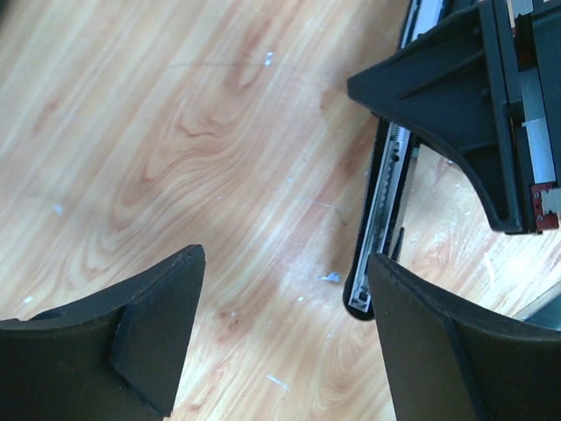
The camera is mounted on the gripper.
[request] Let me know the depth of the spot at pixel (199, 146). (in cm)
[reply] 22.5 cm.
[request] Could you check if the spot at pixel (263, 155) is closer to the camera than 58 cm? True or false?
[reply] True.
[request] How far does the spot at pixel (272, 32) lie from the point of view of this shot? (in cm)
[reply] 22.0 cm.
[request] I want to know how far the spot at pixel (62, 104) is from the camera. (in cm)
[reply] 20.6 cm.
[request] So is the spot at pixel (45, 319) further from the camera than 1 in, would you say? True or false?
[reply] True.
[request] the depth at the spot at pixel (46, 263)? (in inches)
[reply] 8.7 in.
